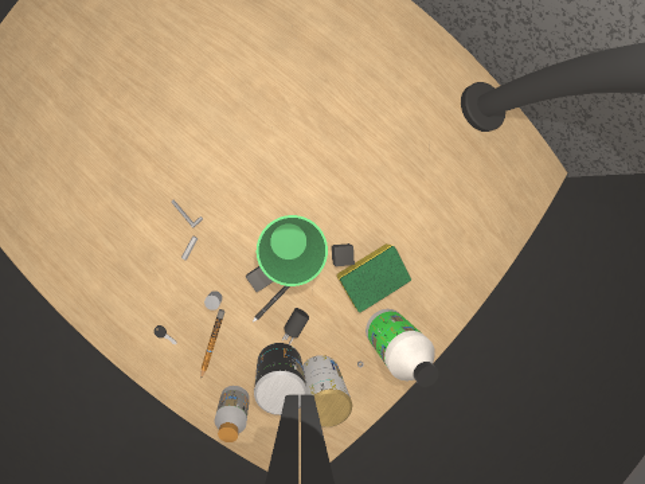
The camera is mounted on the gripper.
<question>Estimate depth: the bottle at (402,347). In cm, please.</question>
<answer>The depth is 43.4 cm.</answer>
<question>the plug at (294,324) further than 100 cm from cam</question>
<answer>No</answer>
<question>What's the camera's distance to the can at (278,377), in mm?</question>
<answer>That's 439 mm.</answer>
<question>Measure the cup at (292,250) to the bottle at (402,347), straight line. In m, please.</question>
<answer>Best guess: 0.220 m.</answer>
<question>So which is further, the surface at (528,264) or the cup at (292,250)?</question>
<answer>The farther one is the surface at (528,264).</answer>
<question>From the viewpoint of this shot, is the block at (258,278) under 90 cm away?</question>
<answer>Yes</answer>
